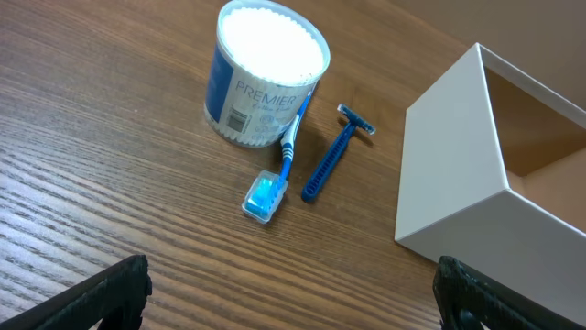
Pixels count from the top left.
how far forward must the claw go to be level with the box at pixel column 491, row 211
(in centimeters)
8.6 centimeters.
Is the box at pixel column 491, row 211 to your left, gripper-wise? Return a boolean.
False
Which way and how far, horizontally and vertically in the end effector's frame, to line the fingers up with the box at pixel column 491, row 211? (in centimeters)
Right by 12.6 centimeters; down by 3.7 centimeters.
